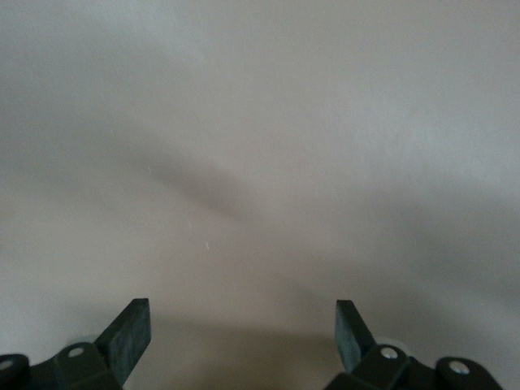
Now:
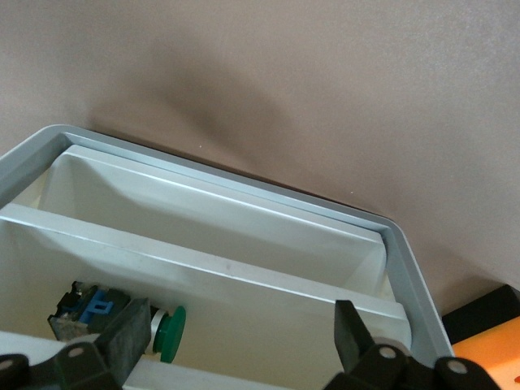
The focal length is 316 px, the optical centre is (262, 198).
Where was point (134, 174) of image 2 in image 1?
out of view
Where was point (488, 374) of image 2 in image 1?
on the gripper
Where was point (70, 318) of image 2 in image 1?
out of view
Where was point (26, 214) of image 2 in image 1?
out of view
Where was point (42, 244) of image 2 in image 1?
out of view
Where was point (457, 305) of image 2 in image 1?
out of view
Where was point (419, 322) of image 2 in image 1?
out of view
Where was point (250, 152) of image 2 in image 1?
out of view
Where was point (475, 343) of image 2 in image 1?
out of view
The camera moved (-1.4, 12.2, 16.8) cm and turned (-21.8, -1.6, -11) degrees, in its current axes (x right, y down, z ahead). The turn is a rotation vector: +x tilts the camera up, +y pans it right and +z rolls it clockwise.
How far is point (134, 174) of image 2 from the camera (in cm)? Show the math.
Match in image 1: out of view, so can't triangulate
Depth by eye ≈ 23.0 cm
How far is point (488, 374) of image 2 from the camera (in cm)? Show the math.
Match in image 1: it moves with the camera, so can't triangulate
Depth by eye ≈ 9.4 cm
